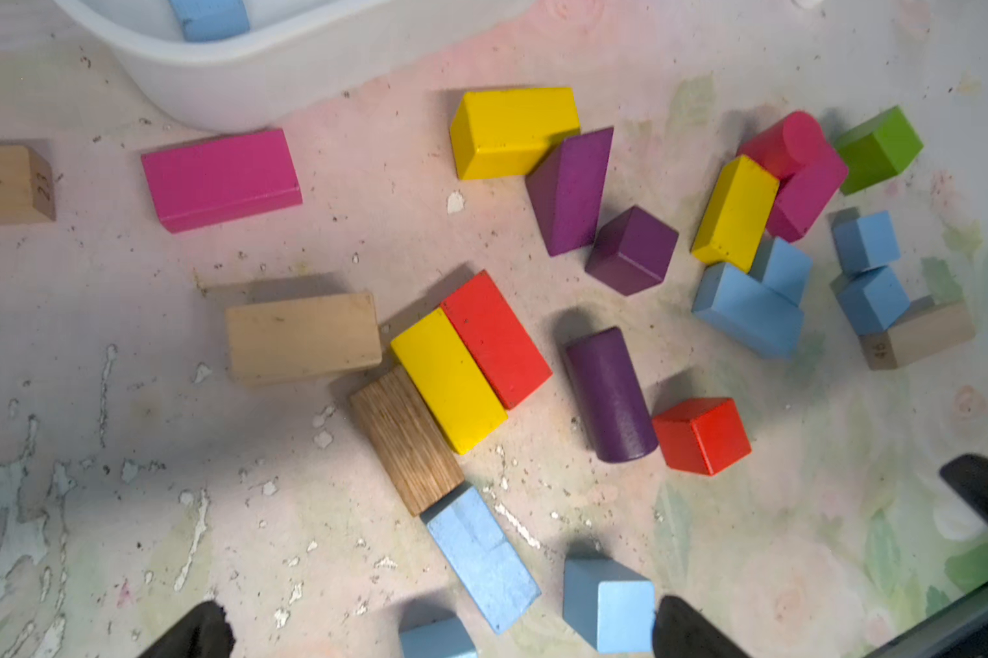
In this picture, how far from the camera is the dark wood block? Measure in centimeters.
Answer: 19.4
In this picture, how far from the camera is the long blue brick? Measure in centimeters.
Answer: 19.9
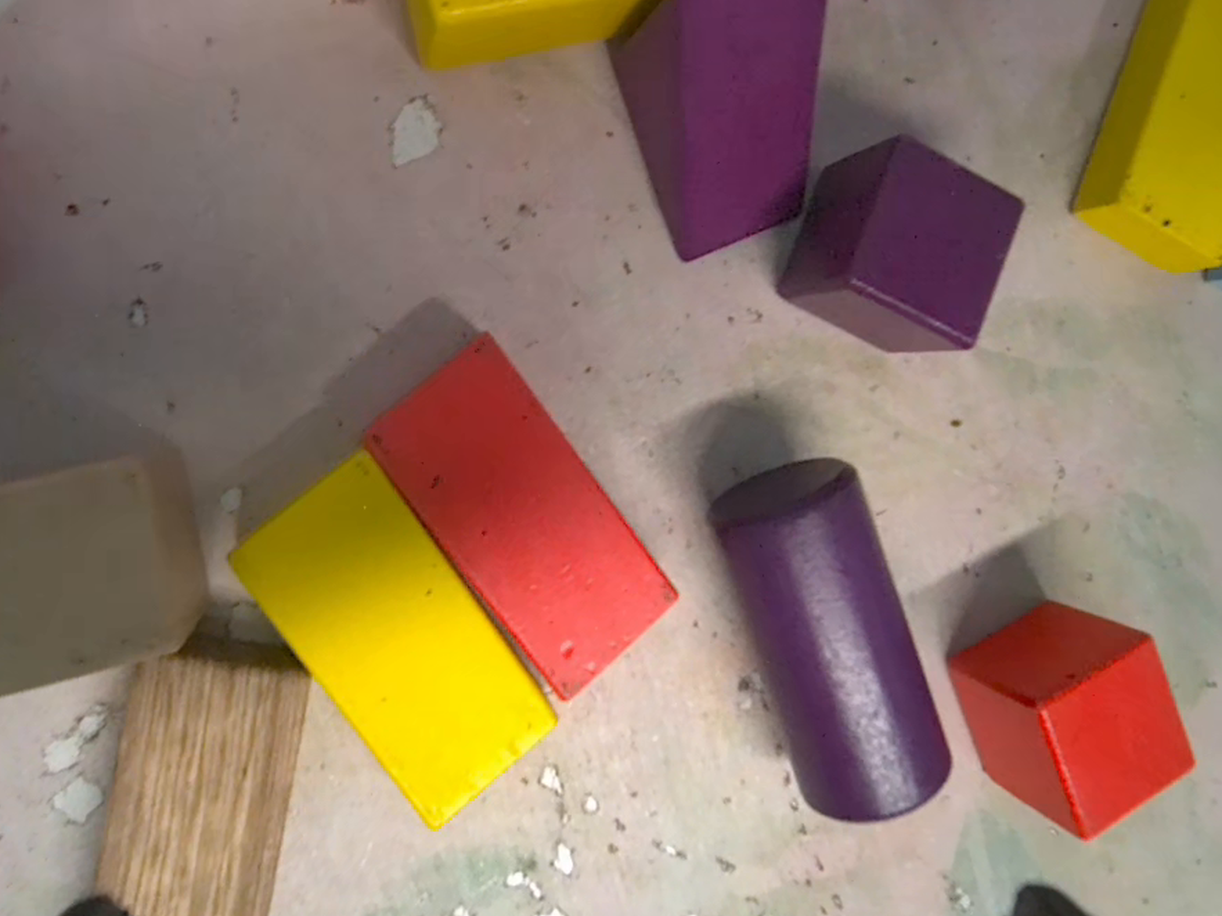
In this picture, how far from the camera is the purple wooden cylinder? Measure in centimeters.
Answer: 16.8
In this picture, how far from the camera is the red cube? Measure in centimeters.
Answer: 18.0
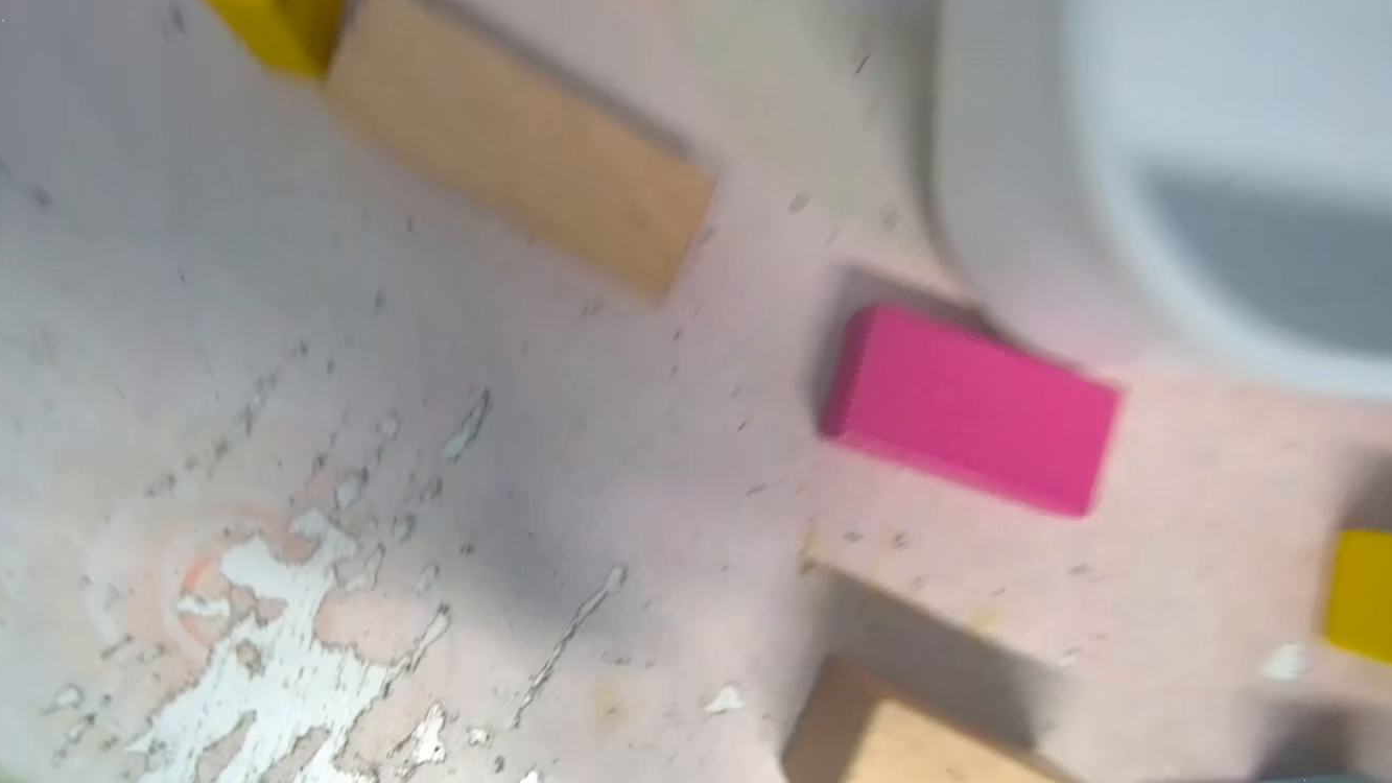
In this picture, how far from the camera is the pink brick? Measure in centimeters.
Answer: 14.7
In this picture, how far from the camera is the mat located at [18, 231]? Measure in centimeters.
Answer: 13.5
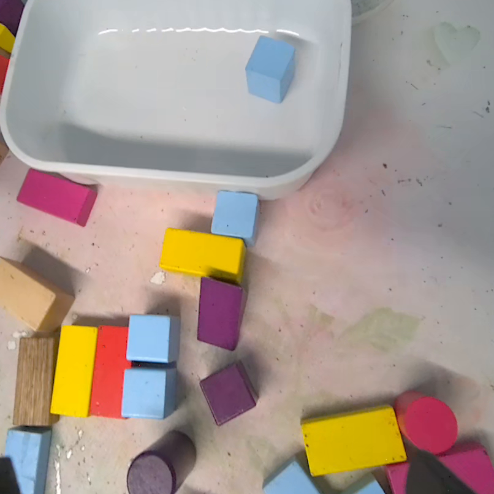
In this picture, how far from the camera is the cube? Measure in centimeters.
Answer: 31.2
